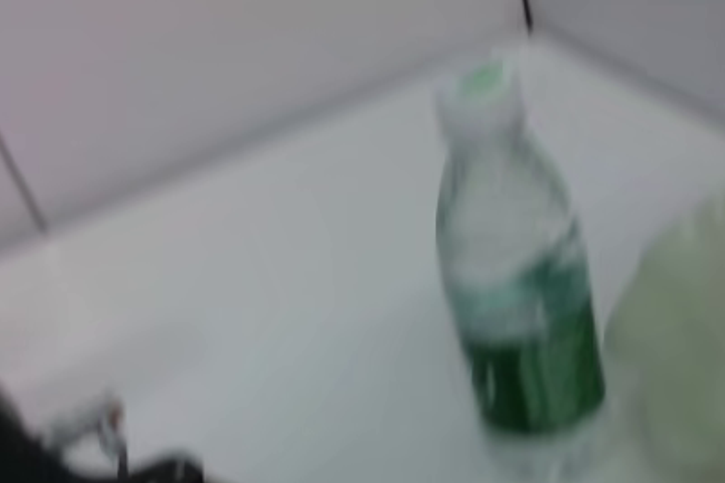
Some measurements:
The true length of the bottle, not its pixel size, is 6.1 in.
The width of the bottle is 2.2 in.
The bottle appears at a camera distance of 16.9 in.
